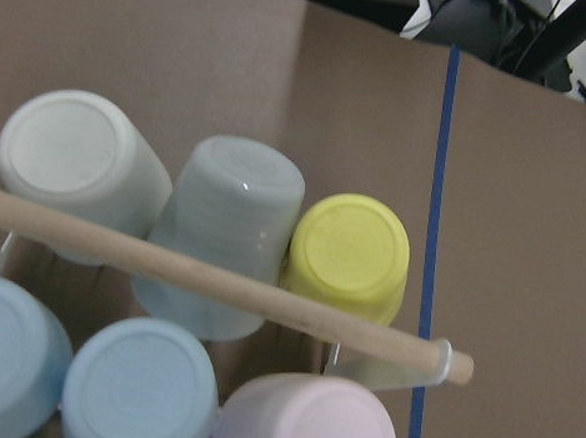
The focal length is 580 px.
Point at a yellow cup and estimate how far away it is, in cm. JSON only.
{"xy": [350, 251], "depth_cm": 27.4}
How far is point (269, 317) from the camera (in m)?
0.238
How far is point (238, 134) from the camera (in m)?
0.452
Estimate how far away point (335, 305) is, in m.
0.267
